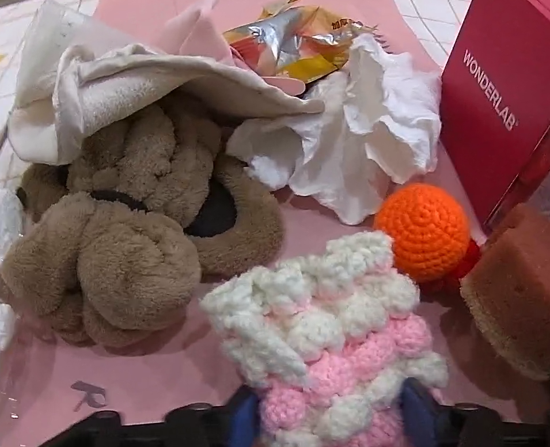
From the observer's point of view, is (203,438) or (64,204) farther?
(64,204)

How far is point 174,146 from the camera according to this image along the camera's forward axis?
0.585 feet

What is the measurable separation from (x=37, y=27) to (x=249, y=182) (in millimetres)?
133

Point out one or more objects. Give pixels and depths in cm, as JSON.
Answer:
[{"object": "foil snack wrapper", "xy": [296, 41], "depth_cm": 23.1}, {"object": "magenta box", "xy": [526, 93], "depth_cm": 17.4}, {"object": "pink-and-white crochet pouch", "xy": [330, 358], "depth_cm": 12.9}, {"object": "brown plush toy", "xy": [128, 242], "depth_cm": 14.3}, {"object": "orange crochet ball", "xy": [422, 231], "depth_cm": 16.6}]

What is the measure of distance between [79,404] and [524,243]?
0.607ft

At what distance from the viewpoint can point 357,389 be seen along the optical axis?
0.127m

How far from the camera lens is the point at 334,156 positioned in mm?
199

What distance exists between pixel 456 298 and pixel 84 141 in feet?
0.597

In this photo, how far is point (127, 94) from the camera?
5.69 inches

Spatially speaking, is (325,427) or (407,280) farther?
(407,280)

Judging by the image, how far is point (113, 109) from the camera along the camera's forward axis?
144 millimetres

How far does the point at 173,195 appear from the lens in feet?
0.566

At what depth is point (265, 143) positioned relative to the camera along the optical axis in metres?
0.204

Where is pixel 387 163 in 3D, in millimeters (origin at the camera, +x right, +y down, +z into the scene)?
(50, -28, 189)

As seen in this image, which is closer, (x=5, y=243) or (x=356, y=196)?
(x=5, y=243)

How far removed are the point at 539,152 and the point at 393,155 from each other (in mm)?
71

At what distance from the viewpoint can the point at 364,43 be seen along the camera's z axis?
17.5 centimetres

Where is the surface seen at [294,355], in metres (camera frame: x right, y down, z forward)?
(0.005, 0.040, 0.125)
